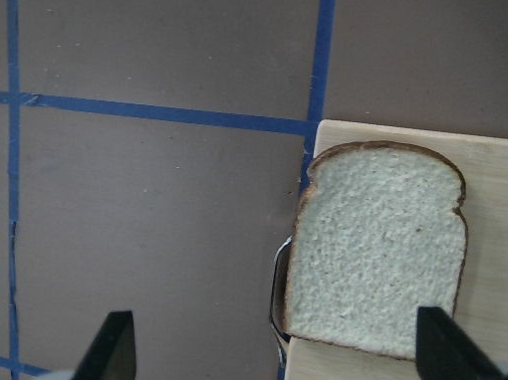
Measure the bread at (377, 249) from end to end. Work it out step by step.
Actual span ≈ 13.5 cm
Edges: (359, 348), (398, 143)
Span in pixels = sqrt((398 - 359)^2 + (348 - 143)^2) = 209 px
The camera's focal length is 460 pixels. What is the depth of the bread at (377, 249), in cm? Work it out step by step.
Depth = focal length * actual span / span in pixels = 460 * 13.5 / 209 = 29.7 cm
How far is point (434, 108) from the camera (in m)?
0.289
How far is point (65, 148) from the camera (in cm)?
36.2
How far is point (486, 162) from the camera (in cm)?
27.3
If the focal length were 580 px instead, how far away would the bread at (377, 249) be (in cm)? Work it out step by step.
Depth = focal length * actual span / span in pixels = 580 * 13.5 / 209 = 37.5 cm
